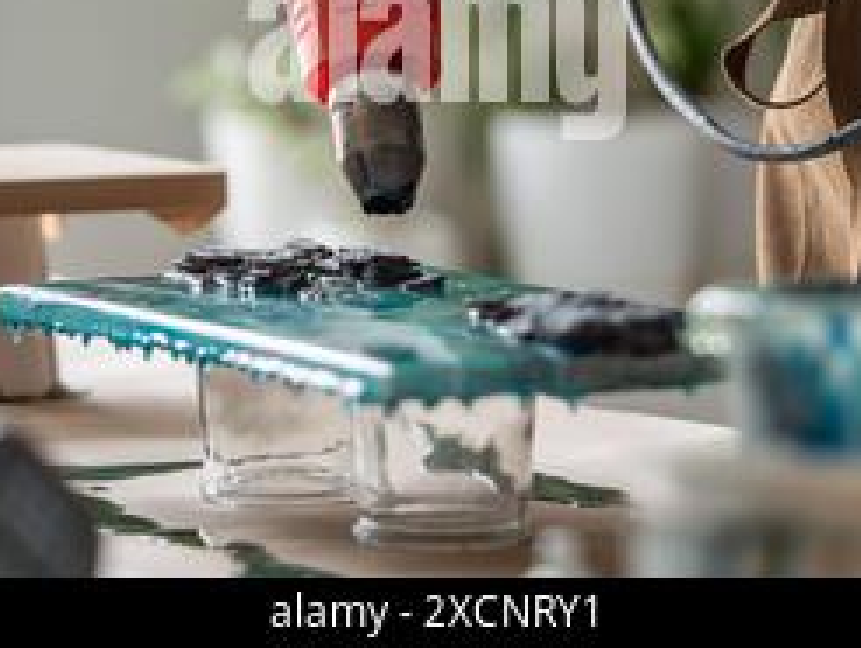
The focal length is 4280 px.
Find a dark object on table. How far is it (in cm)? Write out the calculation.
Pixel: (302, 271)
Edge pixels: (173, 267), (442, 278)
Size in pixels = sqrt((442 - 173)**2 + (278 - 267)**2) = 269 px
Real size ~ 10.2 cm
Depth = focal length * real size / size in pixels = 4280 * 10.2 / 269 = 162.3 cm
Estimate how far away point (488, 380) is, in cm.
145.5
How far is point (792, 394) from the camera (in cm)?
121.0
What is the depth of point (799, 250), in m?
1.983
